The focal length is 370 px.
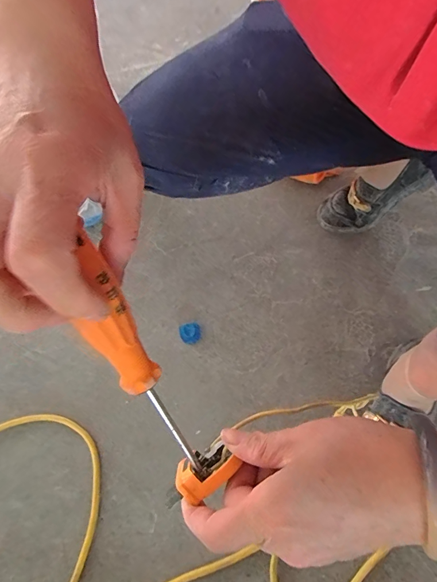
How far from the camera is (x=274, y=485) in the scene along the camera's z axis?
184 millimetres

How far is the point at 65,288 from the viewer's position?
0.13m

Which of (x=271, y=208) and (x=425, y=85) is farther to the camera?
(x=271, y=208)

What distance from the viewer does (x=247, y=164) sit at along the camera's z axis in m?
0.47

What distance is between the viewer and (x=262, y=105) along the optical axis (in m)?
0.43

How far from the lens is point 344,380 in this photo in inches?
21.31

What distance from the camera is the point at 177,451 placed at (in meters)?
0.53

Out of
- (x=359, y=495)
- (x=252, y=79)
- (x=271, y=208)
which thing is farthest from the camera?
(x=271, y=208)

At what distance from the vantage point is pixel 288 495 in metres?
0.17

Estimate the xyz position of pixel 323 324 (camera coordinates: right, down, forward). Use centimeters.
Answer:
(17.2, 5.5, 58.9)

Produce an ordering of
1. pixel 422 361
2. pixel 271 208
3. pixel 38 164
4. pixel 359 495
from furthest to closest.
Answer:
1. pixel 271 208
2. pixel 422 361
3. pixel 359 495
4. pixel 38 164

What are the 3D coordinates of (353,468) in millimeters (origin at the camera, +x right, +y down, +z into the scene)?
(65, 86, 172)

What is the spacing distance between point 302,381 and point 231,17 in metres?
1.14

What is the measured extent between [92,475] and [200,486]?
1.179 feet

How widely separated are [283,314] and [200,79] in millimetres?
353

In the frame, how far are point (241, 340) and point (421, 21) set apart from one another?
18.55 inches

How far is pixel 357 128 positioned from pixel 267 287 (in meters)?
0.28

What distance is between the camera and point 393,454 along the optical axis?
0.17 meters

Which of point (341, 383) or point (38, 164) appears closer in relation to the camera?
point (38, 164)

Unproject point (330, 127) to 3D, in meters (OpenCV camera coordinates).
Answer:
(0.133, -0.193, 0.436)

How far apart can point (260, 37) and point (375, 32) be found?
29.6cm

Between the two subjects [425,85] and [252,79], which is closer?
[425,85]

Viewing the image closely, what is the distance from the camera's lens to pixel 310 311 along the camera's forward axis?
0.60 metres
